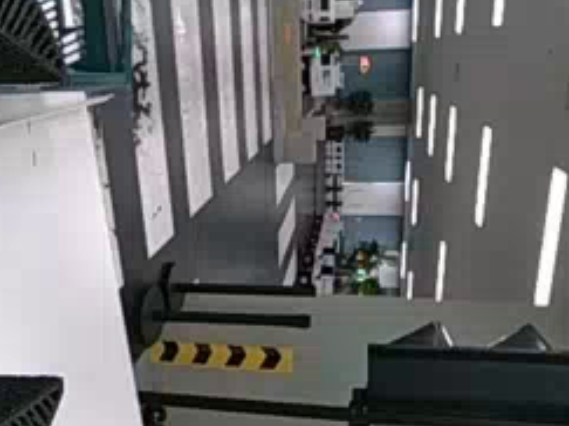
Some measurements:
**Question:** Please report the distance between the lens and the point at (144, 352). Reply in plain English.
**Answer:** Close to 8.9 ft.

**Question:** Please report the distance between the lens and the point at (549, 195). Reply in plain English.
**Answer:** Close to 14.1 ft.

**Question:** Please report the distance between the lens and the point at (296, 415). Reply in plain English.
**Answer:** Close to 6.0 ft.

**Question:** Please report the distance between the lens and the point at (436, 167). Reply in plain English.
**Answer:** Close to 32.4 ft.

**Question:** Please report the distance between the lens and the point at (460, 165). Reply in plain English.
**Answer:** Close to 25.9 ft.

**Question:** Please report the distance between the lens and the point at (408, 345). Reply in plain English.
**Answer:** Close to 6.1 ft.

